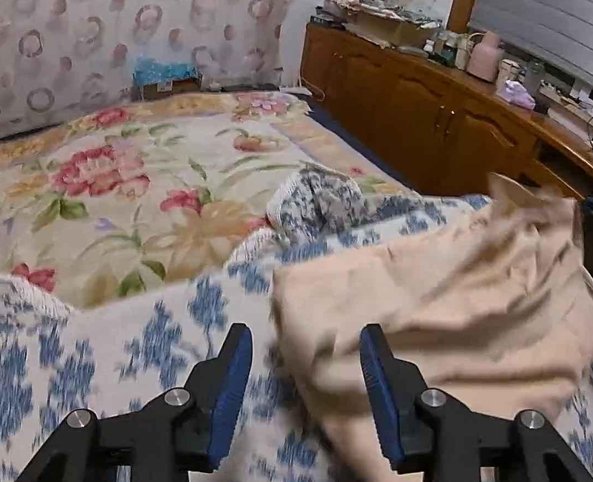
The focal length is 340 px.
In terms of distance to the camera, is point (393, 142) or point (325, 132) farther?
point (393, 142)

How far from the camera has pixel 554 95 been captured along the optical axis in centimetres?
105.6

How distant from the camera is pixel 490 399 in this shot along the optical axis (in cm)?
13.9

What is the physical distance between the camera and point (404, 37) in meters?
1.307

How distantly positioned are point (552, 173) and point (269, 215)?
37.98 inches

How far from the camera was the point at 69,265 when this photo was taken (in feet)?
1.635

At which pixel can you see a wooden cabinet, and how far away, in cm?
(425, 114), 129.0 cm

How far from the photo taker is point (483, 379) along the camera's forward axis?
142 millimetres

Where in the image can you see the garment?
[452, 311]

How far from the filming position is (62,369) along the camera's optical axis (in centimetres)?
14.4

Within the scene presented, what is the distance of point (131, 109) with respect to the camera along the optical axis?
99.0 cm

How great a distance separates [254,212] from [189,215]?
0.126 meters

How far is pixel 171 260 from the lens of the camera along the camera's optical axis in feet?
1.776

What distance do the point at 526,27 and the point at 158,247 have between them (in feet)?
5.690

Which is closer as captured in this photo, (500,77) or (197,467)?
(197,467)

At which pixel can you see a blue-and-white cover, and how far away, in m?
(56, 377), 0.139 m

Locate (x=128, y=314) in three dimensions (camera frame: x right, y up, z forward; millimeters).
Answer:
(-98, -42, 178)

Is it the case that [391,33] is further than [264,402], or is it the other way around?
[391,33]

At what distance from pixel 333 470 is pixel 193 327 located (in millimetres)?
107

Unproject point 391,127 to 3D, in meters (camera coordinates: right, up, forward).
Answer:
(0.436, 0.529, 1.469)
